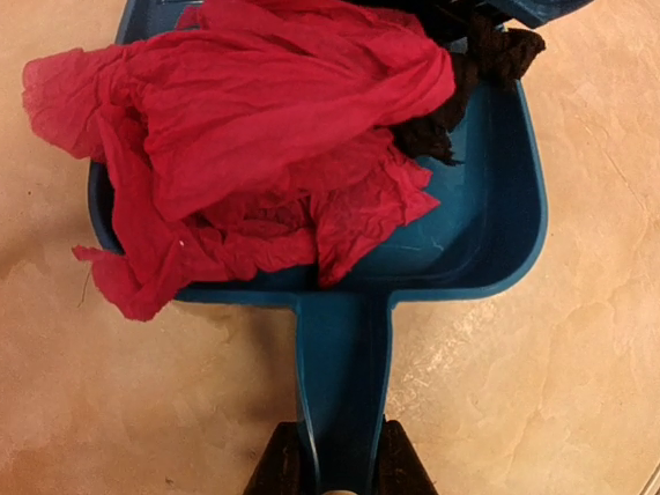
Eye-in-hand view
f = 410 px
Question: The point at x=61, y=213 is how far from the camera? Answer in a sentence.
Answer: From where the picture was taken, the point at x=61, y=213 is about 3.9 inches away.

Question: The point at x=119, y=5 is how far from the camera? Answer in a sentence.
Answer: From where the picture was taken, the point at x=119, y=5 is about 4.3 inches away.

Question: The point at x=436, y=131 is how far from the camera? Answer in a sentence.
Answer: From where the picture was taken, the point at x=436, y=131 is about 4.1 inches away.

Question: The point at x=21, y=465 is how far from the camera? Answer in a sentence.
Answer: From where the picture was taken, the point at x=21, y=465 is about 3.4 inches away.

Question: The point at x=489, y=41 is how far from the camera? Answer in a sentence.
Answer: From where the picture was taken, the point at x=489, y=41 is about 3.8 inches away.

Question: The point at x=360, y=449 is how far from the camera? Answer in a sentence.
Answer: From where the picture was taken, the point at x=360, y=449 is about 3.3 inches away.

